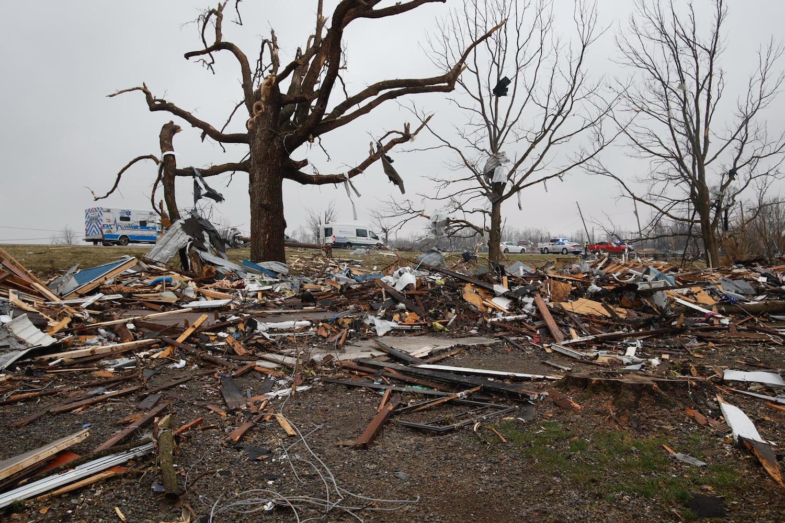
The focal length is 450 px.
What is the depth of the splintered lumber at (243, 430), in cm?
377.0
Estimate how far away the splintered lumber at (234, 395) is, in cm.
464.8
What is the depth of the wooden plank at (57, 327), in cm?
629.3
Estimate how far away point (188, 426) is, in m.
3.77
